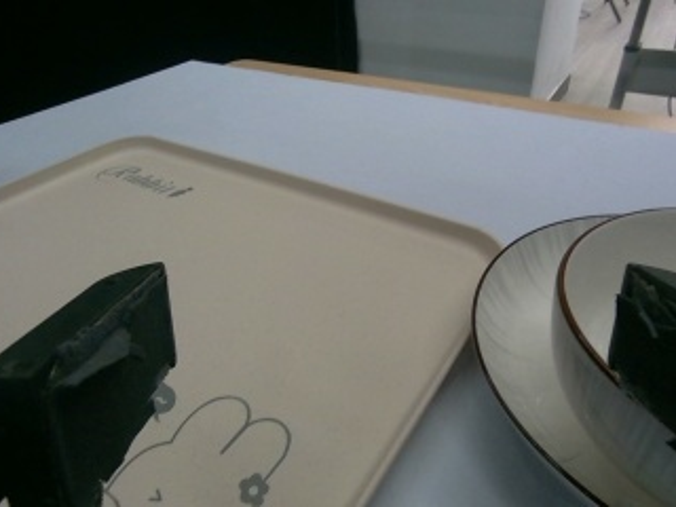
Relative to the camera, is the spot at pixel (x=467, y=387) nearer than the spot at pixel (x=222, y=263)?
yep
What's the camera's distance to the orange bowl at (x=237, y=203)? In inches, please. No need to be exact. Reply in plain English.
I don't see any orange bowl in this image.
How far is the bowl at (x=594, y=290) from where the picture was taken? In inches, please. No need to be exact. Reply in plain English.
Approximately 7 inches.
